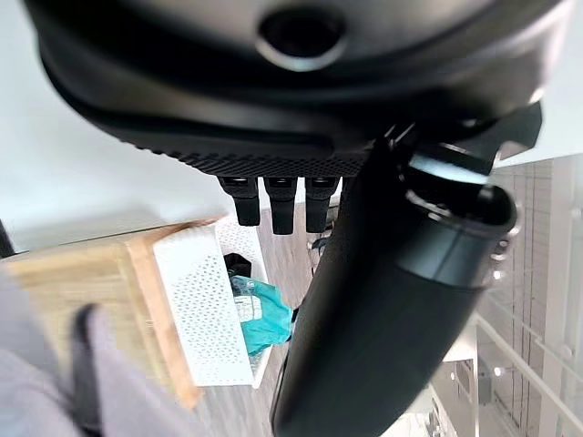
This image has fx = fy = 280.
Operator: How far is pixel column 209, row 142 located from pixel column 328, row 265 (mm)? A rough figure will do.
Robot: About 46 millimetres
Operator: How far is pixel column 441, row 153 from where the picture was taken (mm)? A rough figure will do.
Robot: About 62 millimetres
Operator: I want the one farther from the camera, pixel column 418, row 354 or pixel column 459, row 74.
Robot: Pixel column 418, row 354
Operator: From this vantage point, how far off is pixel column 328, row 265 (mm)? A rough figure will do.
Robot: About 80 millimetres
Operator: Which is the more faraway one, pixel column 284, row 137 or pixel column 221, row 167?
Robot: Pixel column 221, row 167
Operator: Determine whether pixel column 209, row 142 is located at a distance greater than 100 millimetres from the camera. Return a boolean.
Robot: False
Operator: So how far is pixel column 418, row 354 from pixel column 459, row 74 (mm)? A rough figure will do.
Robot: About 66 millimetres
